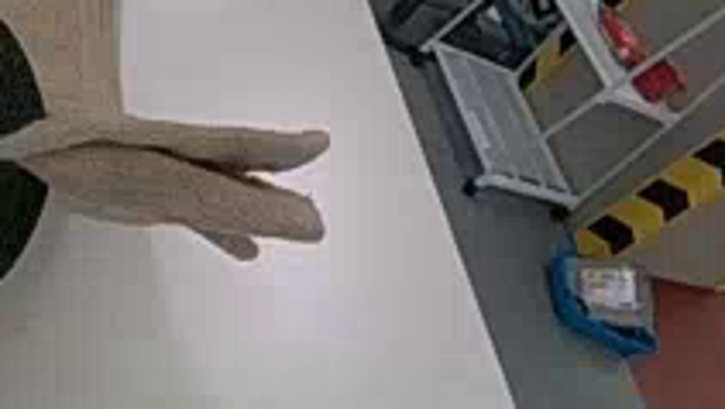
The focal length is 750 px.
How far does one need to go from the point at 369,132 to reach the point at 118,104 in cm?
20.0

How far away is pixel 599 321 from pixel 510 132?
62.5 cm

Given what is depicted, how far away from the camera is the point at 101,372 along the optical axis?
0.310 m

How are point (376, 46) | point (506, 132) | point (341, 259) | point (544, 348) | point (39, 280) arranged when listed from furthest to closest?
point (506, 132) → point (544, 348) → point (376, 46) → point (341, 259) → point (39, 280)

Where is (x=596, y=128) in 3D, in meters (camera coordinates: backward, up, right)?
(-2.324, 0.234, 0.706)

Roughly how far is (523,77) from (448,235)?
7.176 feet

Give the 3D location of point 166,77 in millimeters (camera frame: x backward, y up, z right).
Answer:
(-441, 77, -119)

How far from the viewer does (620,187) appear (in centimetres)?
223.6

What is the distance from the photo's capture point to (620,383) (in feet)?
6.906

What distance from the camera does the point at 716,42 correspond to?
206.8cm

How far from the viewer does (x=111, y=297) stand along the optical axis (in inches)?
13.10

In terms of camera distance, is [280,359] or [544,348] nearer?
[280,359]

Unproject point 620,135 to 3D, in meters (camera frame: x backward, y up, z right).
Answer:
(-2.250, 0.206, 0.752)

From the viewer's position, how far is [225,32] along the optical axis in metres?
0.500

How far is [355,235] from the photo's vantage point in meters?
0.458

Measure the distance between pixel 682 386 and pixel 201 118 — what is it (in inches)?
87.47

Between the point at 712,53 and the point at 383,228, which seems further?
the point at 712,53

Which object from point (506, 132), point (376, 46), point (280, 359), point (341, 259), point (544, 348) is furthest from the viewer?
point (506, 132)

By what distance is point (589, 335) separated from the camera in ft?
6.862

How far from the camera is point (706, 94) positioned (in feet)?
6.522

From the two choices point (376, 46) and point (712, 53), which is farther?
point (712, 53)

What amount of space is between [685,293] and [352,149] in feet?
8.095

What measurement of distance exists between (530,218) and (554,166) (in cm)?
20.3
